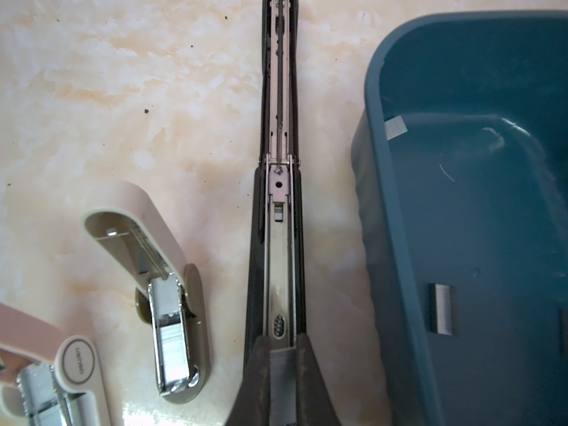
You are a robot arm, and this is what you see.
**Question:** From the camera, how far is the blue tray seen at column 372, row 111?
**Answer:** Roughly 10.6 centimetres from the viewpoint.

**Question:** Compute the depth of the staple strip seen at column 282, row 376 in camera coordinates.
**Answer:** About 8.8 centimetres.

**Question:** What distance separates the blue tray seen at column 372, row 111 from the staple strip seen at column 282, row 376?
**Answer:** Somewhere around 10.8 centimetres.

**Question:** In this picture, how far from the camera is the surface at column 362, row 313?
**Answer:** Approximately 14.5 centimetres.

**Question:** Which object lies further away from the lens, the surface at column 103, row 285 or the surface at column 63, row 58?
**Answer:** The surface at column 63, row 58 is deeper.

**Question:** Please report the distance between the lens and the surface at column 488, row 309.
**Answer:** 14.8 centimetres, roughly.

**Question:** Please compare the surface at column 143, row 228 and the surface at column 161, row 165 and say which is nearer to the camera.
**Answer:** It's the surface at column 143, row 228.

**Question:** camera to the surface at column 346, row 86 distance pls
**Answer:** Looks like 19.0 centimetres.

